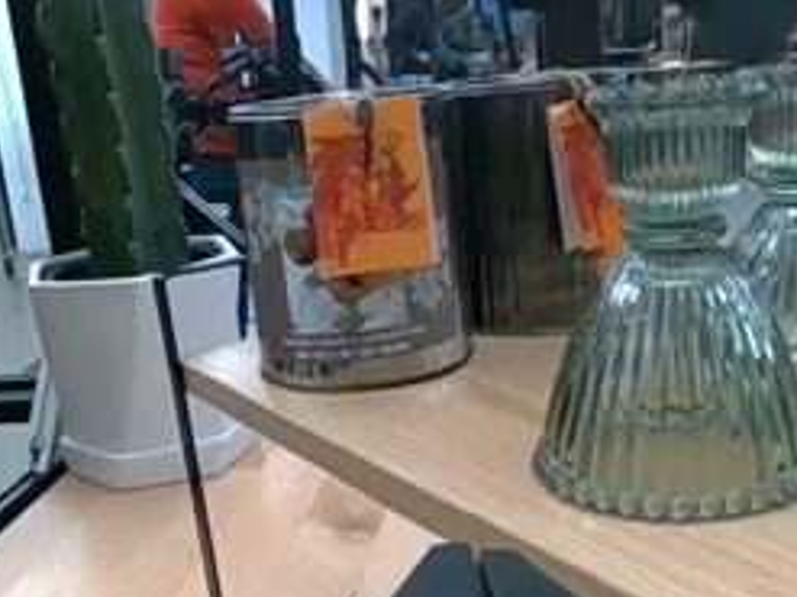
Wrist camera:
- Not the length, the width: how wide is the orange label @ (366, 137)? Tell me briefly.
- My estimate is 34 mm.
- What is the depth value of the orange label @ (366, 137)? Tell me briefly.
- It's roughly 313 mm from the lens.
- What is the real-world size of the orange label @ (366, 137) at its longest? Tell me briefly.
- Roughly 51 mm at its longest.
